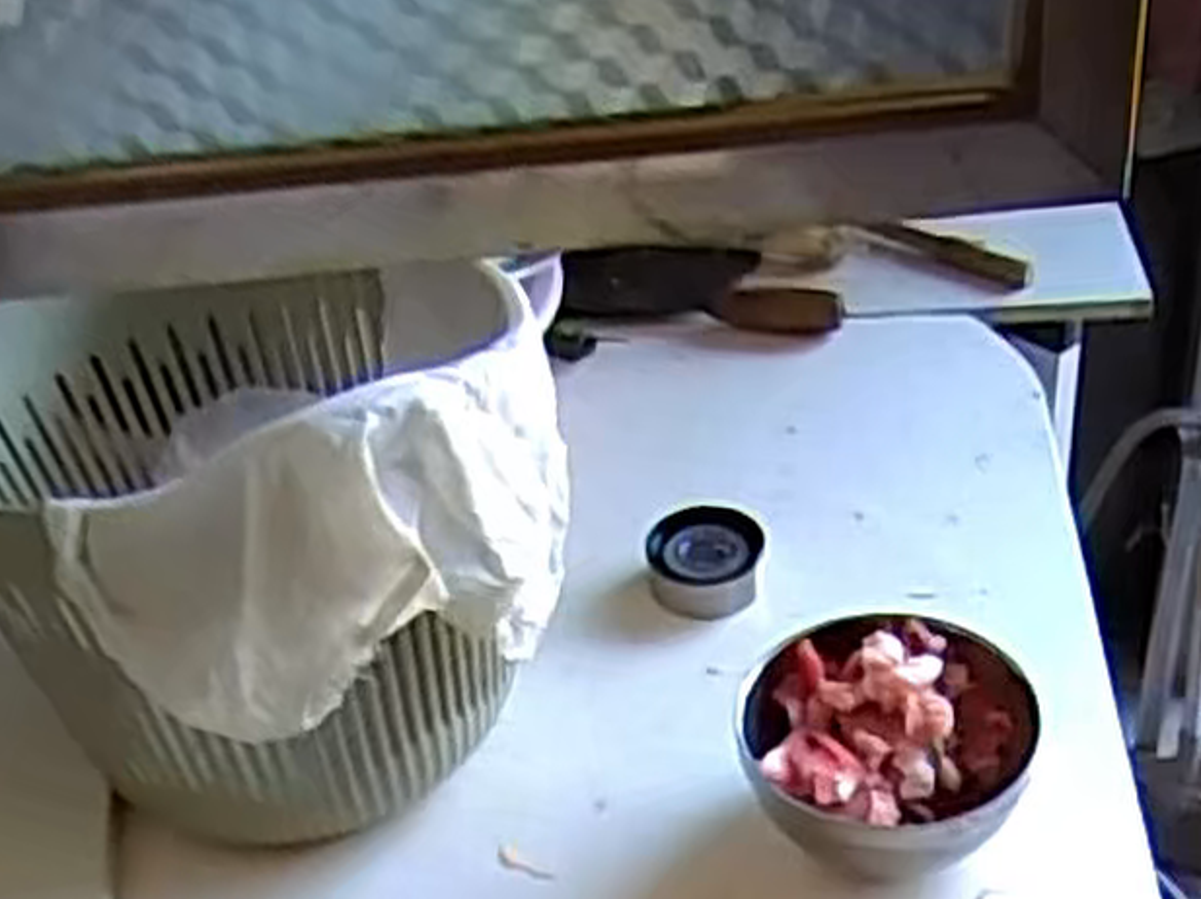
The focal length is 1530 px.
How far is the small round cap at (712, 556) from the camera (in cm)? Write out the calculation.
Edge pixels: (644, 557), (764, 557)
True span ≈ 6.9 cm
Apparent span = 764 - 644 = 120 px
Distance from the camera = focal length · true span / apparent span = 1530 · 6.9 / 120 = 88.0 cm
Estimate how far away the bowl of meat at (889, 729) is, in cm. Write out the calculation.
Edge pixels: (737, 742), (1040, 742)
True span ≈ 14.1 cm
Apparent span = 1040 - 737 = 303 px
Distance from the camera = focal length · true span / apparent span = 1530 · 14.1 / 303 = 71.2 cm
